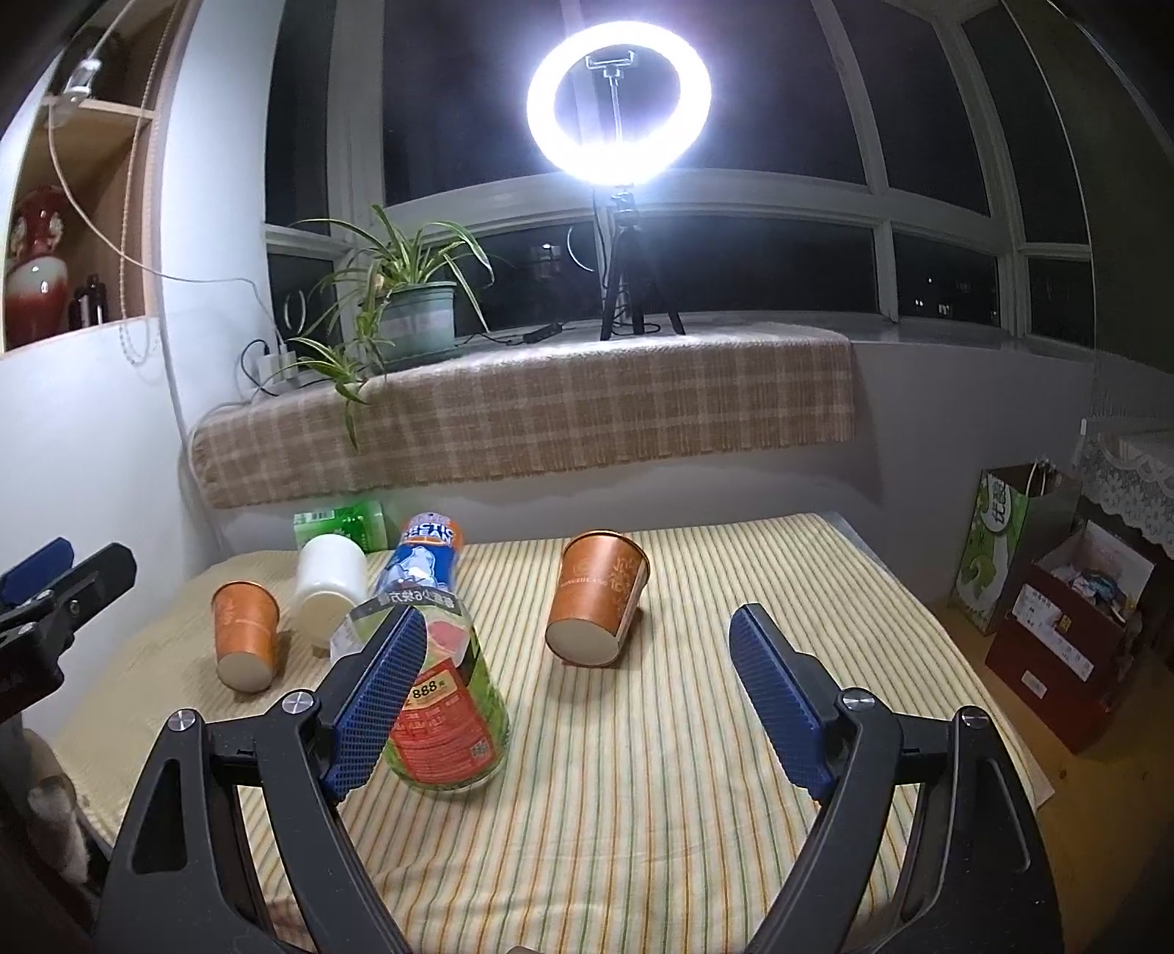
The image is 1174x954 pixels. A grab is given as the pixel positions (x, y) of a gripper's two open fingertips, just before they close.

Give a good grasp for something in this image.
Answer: [[545, 597], [652, 600]]

